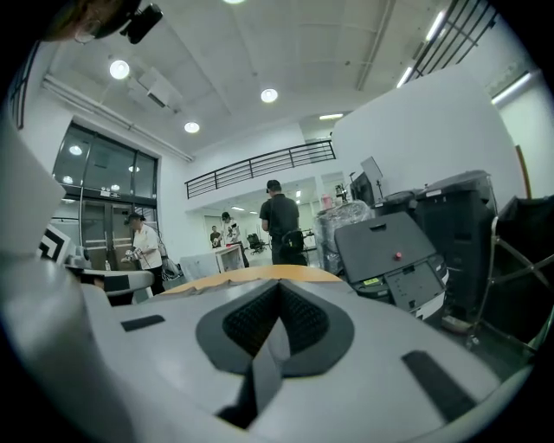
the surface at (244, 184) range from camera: 14.7 feet.
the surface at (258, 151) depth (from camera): 15.2 feet.
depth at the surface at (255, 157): 14.9 feet.
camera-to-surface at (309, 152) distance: 14.3 feet.
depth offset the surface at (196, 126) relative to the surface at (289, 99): -2.1 feet.
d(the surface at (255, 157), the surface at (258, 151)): 1.0 feet.
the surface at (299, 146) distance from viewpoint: 14.2 feet.
